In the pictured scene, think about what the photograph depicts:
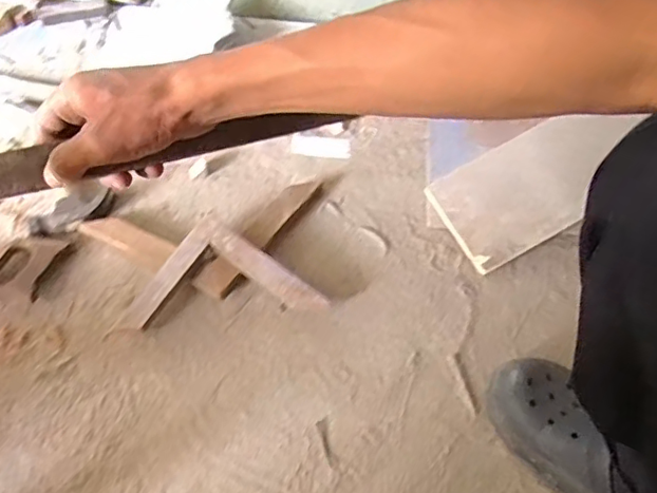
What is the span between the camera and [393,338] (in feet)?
2.55

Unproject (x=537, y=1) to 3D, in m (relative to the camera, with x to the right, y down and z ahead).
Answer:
(0.099, -0.117, 0.288)

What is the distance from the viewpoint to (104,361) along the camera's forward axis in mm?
728

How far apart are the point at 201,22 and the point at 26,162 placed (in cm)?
71.6

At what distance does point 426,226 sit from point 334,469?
36.6 cm

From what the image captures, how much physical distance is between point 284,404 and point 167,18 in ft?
2.42

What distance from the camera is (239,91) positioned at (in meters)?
0.35

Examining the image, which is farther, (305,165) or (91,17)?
(91,17)

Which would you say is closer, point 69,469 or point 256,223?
point 69,469

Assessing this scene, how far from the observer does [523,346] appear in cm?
78.0

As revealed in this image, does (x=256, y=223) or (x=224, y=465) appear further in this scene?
(x=256, y=223)

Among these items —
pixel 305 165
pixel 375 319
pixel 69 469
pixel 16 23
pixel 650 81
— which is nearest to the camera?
pixel 650 81

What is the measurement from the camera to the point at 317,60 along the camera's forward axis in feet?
1.08

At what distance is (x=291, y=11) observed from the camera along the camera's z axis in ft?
3.61

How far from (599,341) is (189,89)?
28.4 centimetres

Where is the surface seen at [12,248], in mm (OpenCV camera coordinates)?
(-427, 3, 783)

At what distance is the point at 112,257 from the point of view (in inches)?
31.80

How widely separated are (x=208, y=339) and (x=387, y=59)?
522 mm

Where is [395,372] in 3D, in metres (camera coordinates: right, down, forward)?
(0.081, 0.153, 0.751)

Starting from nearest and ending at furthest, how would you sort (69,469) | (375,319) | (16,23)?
(69,469) < (375,319) < (16,23)

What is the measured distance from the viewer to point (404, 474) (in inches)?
26.91

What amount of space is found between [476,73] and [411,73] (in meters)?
0.03

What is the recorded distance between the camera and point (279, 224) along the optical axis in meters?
0.84
